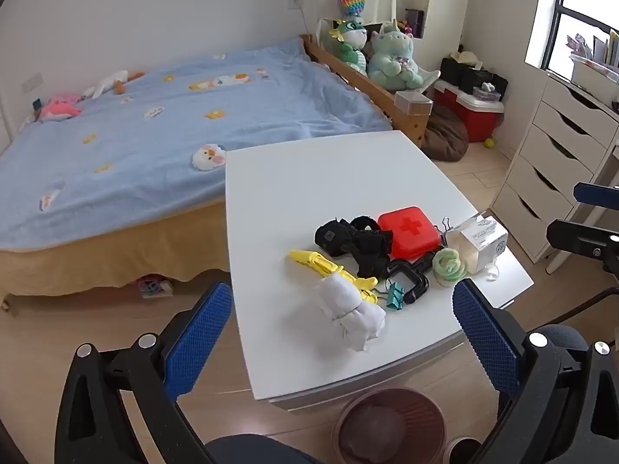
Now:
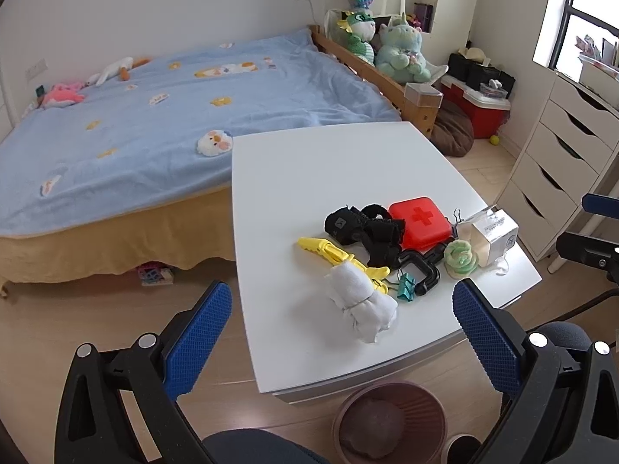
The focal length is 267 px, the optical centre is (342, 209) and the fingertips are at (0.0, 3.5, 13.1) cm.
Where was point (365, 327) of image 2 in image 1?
[354, 336]
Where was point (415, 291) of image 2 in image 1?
[404, 300]
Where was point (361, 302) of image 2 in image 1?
[350, 312]
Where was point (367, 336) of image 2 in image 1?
[356, 345]
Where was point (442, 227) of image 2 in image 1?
[430, 236]
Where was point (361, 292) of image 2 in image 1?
[349, 302]
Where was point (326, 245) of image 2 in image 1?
[316, 257]
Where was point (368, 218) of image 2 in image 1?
[356, 230]
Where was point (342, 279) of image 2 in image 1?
[331, 290]
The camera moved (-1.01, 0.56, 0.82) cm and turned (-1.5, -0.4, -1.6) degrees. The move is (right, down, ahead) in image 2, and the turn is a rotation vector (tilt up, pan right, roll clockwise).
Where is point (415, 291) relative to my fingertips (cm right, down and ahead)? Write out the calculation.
In image 1: (404, 300)
Lens distortion: too large to triangulate
Estimated depth ≈ 24.6 cm
Right of the camera ≈ 7.1 cm
Down from the camera ≈ 8.0 cm
Offset = (right, down, depth) - fingertips = (7.1, 8.0, 24.6) - (0.0, 3.5, 13.1) = (7.1, 4.5, 11.5) cm
Between the fingers? no
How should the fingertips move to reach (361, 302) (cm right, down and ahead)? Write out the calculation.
In image 1: (350, 312)
Lens distortion: too large to triangulate
Estimated depth ≈ 20.8 cm
Right of the camera ≈ 1.5 cm
Down from the camera ≈ 7.5 cm
Offset = (right, down, depth) - fingertips = (1.5, 7.5, 20.8) - (0.0, 3.5, 13.1) = (1.5, 4.0, 7.7) cm
Between the fingers? no
